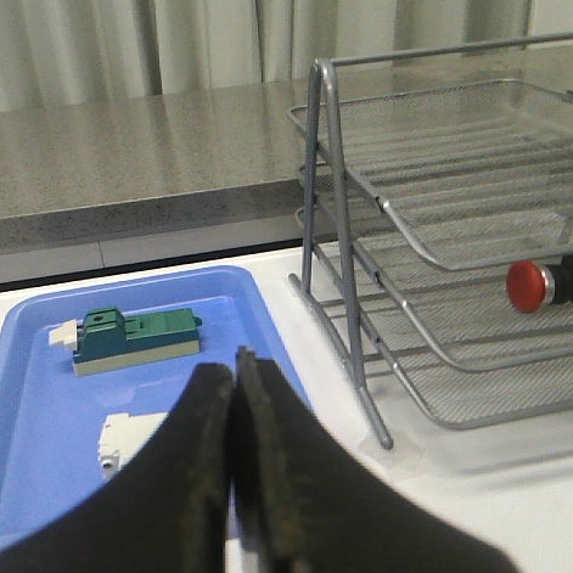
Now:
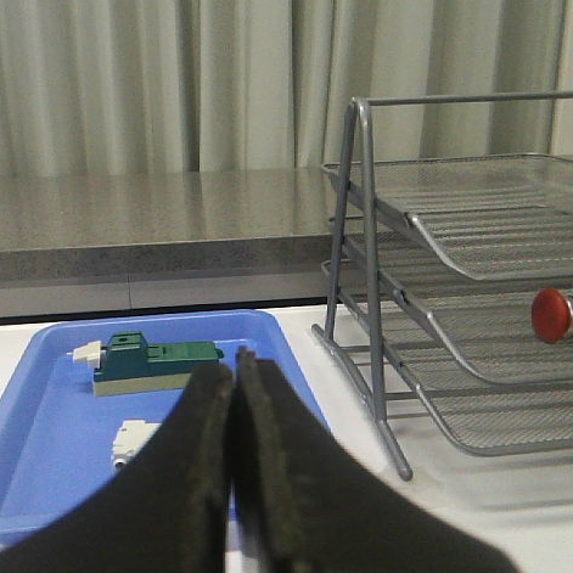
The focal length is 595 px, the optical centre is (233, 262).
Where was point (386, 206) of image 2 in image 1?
[356, 184]
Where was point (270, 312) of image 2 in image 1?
[246, 264]
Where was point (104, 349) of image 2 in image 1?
[80, 329]
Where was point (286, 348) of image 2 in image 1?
[263, 308]
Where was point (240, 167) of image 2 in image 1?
[205, 85]
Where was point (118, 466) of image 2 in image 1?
[107, 467]
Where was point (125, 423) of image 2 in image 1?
[109, 418]
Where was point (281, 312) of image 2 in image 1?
[257, 259]
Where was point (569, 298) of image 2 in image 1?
[544, 268]
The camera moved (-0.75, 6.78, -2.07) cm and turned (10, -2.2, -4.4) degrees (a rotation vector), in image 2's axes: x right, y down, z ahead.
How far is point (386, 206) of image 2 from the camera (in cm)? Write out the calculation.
In image 1: (356, 184)
Lens distortion: small
Without the rotation = (356, 184) rotated by (-10, 2.2, 4.4) degrees = (381, 299)
Shift in y = 299 - 206 = 93 px
Pixels from centre = 299 - 262 = 37 px
Depth = (focal length * move down - pixels from centre * move ahead) / shift = (595 * 6.78 - 37 * (-2.07)) / 93 = (4034.1 - (-76.59)) / 93 = 4110.69 / 93 = 44.2 cm
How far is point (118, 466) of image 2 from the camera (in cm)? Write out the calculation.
In image 1: (107, 467)
Lens distortion: small
Without the rotation = (107, 467) rotated by (-10, 2.2, 4.4) degrees = (101, 579)
Shift in y = 579 - 466 = 113 px
Pixels from centre = 579 - 262 = 317 px
Depth = (focal length * move down - pixels from centre * move ahead) / shift = (595 * 6.78 - 317 * (-2.07)) / 113 = (4034.1 - (-656.19)) / 113 = 4690.29 / 113 = 41.5 cm
